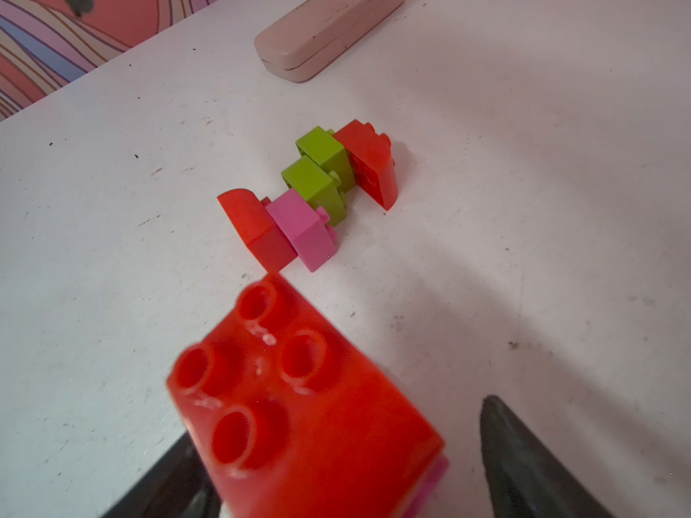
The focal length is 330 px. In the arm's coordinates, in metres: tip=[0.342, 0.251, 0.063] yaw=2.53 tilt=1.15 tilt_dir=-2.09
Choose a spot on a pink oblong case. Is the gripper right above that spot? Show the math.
Pink oblong case: at (331, 22)
Spot straight below the gripper: (388, 447)
Offset right in the image ≈ -0.035 m
Offset up in the image ≈ 0.316 m
Image right, in the arm's axes = (cos(yaw), sin(yaw)) = (cos(2.53), sin(2.53)) = (-0.819, 0.574)
Image up, in the arm's axes = (-sin(yaw), cos(yaw)) = (-0.574, -0.819)
Move = offset right · image right + offset up · image up = -0.035 · (-0.819, 0.574) + 0.316 · (-0.574, -0.819) = (-0.153, -0.279) m
New position = tip + move = (0.342, 0.251) + (-0.153, -0.279) = (0.189, -0.028) m
Length of the move = √((-0.153)² + (-0.279)²) = 0.318 m
Lined up (within 0.02 m)? 0.318 ≥ 0.02, so no
